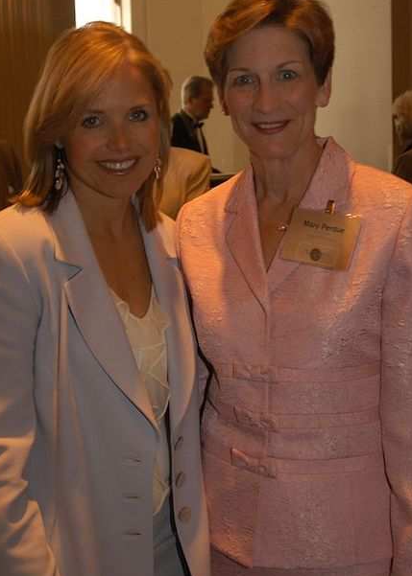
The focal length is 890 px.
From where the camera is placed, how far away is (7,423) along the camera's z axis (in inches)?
62.0

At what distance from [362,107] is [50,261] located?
802 cm

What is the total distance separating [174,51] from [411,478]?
27.1ft

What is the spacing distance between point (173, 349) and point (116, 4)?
26.9 feet

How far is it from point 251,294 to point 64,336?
0.40 metres

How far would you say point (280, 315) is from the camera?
175 cm

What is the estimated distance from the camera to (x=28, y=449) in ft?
5.21

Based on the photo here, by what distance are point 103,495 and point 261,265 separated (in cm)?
55

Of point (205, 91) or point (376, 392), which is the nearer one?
point (376, 392)

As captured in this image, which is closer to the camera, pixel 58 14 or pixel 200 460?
pixel 200 460

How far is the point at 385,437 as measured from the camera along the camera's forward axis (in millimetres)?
1724

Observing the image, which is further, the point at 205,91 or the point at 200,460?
the point at 205,91

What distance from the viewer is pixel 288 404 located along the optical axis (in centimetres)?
173

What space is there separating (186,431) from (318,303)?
1.20ft

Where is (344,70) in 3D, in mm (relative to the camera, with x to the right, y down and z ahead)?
(1447, -2282, 9262)

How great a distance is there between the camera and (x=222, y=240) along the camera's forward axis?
191 centimetres

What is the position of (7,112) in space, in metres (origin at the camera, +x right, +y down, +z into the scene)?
(-1.29, -1.14, 5.71)

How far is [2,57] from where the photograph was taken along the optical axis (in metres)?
5.64

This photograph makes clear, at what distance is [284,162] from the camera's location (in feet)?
6.17

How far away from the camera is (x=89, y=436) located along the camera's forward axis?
5.42 feet

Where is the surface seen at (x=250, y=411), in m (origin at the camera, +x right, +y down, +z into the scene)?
(0.09, 0.25, 1.76)
